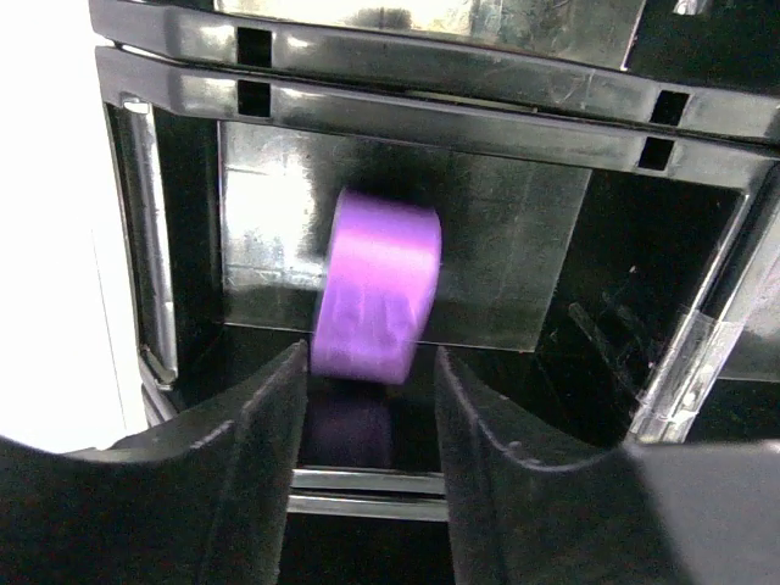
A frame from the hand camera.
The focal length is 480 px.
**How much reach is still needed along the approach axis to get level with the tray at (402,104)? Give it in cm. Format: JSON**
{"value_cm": 1.3}

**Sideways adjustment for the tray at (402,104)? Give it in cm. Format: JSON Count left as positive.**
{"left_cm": -0.9}

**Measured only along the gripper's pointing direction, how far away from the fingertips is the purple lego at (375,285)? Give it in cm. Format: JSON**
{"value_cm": 1.9}

